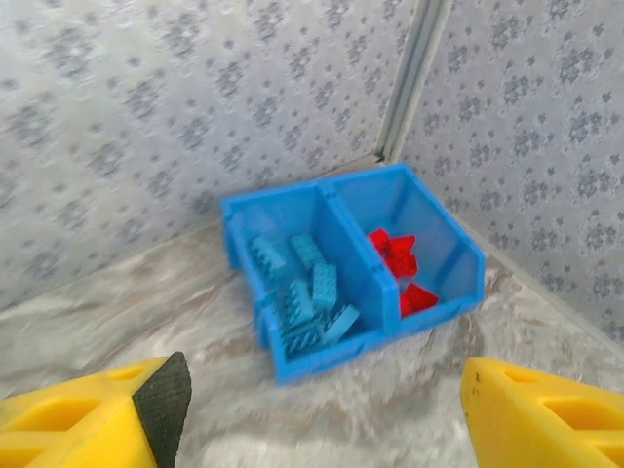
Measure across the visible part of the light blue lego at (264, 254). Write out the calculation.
True size ≈ 6.9 cm
Edges: (253, 240), (282, 276)
Size in pixels = √((282 − 253)² + (276 − 240)²) = 46 px
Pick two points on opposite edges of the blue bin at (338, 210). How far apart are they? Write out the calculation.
True size ≈ 24.5 cm
Edges: (327, 179), (386, 342)
Size in pixels = √((386 − 327)² + (342 − 179)²) = 173 px
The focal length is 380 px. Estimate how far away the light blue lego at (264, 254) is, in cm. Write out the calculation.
Distance from the camera = focal length × true size / size in pixels = 380 × 6.9 / 46 = 57.0 cm
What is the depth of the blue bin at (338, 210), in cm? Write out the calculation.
Distance from the camera = focal length × true size / size in pixels = 380 × 24.5 / 173 = 53.8 cm
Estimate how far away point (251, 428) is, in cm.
43.7
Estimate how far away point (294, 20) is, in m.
0.506
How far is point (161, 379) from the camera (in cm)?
8.0
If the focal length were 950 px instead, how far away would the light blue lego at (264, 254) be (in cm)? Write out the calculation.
Distance from the camera = focal length × true size / size in pixels = 950 × 6.9 / 46 = 142.5 cm
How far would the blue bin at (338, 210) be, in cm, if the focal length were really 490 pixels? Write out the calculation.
Distance from the camera = focal length × true size / size in pixels = 490 × 24.5 / 173 = 69.4 cm
